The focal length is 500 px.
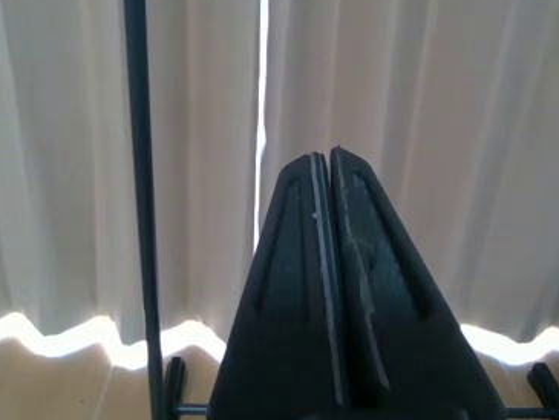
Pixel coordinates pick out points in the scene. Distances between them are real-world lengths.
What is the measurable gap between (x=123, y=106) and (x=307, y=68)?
30.9 centimetres

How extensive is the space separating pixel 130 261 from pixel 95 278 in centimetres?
12.8

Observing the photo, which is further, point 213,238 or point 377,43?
point 213,238

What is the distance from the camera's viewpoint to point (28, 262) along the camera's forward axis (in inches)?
38.63

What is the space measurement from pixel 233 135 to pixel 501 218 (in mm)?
540

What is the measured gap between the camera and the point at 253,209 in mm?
916

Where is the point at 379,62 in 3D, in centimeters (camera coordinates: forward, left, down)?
(80.0, -16.1, -24.1)

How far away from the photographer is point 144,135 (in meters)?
0.579

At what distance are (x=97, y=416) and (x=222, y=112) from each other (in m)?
0.570

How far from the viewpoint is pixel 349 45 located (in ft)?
2.636

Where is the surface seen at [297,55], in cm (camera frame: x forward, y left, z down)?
(80.3, -2.9, -25.1)

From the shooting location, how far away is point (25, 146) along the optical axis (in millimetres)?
858

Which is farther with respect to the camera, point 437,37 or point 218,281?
point 218,281

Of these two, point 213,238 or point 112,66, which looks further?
point 213,238

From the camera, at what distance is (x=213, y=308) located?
103.0cm

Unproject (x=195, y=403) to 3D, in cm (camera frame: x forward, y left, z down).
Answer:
(89.5, 15.1, 34.6)

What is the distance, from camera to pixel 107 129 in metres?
0.843

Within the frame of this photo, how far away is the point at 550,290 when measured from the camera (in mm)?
1034

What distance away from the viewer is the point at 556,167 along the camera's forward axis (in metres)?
0.901

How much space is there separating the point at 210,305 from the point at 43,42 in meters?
0.575

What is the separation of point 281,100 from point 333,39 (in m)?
0.131
